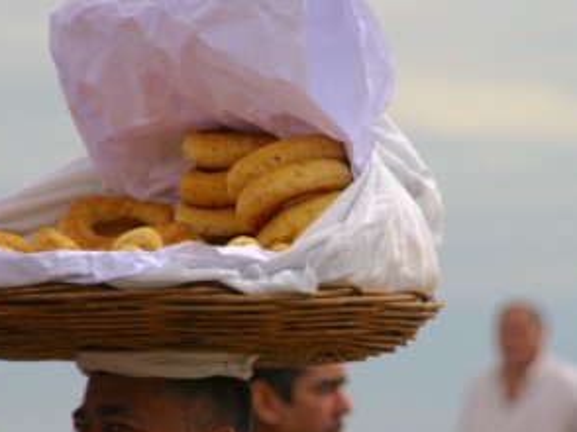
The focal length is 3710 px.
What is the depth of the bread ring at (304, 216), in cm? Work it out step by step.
Opposite edges: (270, 249), (333, 191)
True size ≈ 15.3 cm
Size in pixels = √((333 − 270)² + (249 − 191)²) = 86 px
Depth = focal length × true size / size in pixels = 3710 × 15.3 / 86 = 660.0 cm
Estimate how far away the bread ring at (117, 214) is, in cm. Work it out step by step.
Opposite edges: (58, 222), (171, 221)
True size ≈ 22.6 cm
Size in pixels = √((171 − 58)² + (222 − 221)²) = 113 px
Depth = focal length × true size / size in pixels = 3710 × 22.6 / 113 = 742.0 cm
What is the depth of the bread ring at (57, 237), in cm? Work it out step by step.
Opposite edges: (31, 246), (78, 244)
True size ≈ 8.2 cm
Size in pixels = √((78 − 31)² + (246 − 244)²) = 47 px
Depth = focal length × true size / size in pixels = 3710 × 8.2 / 47 = 647.3 cm
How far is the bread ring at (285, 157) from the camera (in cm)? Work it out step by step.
Opposite edges: (227, 183), (342, 144)
True size ≈ 22.3 cm
Size in pixels = √((342 − 227)² + (183 − 144)²) = 121 px
Depth = focal length × true size / size in pixels = 3710 × 22.3 / 121 = 683.7 cm
